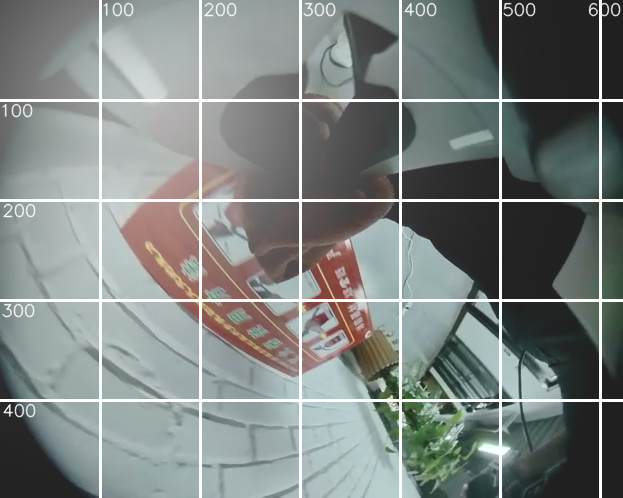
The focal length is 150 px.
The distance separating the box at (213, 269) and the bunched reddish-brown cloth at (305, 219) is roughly 9 cm.
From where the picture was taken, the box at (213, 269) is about 11 cm away.
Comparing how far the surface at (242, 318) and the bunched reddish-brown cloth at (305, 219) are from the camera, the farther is the surface at (242, 318).
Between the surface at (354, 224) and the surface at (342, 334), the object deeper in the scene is the surface at (342, 334).
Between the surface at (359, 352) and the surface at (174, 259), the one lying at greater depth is the surface at (359, 352).
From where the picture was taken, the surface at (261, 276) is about 13 cm away.
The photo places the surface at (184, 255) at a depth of 10 cm.
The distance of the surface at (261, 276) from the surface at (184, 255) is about 7 cm.
